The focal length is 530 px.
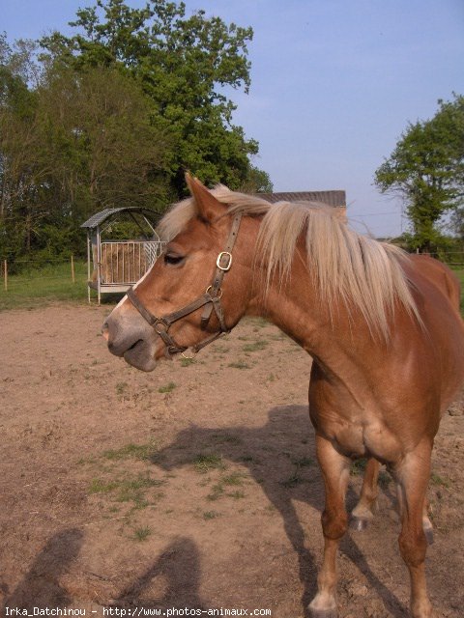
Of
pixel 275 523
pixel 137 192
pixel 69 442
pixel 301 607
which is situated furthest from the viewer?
pixel 137 192

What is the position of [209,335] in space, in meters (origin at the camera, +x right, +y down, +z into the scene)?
(-0.10, 0.12, 2.43)

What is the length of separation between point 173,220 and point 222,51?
1592 inches

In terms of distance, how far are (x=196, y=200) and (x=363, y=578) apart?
2354mm

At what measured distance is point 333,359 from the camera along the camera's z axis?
244 centimetres

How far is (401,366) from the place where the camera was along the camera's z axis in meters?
2.47

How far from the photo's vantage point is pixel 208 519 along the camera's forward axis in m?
3.75

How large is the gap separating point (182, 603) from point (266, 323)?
1019cm

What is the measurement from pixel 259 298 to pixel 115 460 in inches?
118

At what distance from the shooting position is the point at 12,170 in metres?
25.8

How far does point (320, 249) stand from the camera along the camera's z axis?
235cm

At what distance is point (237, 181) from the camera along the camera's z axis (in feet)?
127

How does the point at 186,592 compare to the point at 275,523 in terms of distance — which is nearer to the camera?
the point at 186,592

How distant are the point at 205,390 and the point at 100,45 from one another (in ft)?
122

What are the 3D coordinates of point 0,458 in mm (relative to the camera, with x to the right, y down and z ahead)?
(-2093, 1350, 4812)

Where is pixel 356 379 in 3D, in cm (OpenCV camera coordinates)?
(58, 33, 247)

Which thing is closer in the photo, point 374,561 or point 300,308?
point 300,308

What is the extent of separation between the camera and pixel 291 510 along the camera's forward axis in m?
3.89

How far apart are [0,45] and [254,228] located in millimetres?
30192

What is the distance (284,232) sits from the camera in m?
2.33

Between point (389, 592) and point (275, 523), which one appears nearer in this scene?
point (389, 592)

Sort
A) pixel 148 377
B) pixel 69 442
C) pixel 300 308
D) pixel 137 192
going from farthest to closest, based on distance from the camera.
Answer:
pixel 137 192
pixel 148 377
pixel 69 442
pixel 300 308

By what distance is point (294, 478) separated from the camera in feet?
14.4
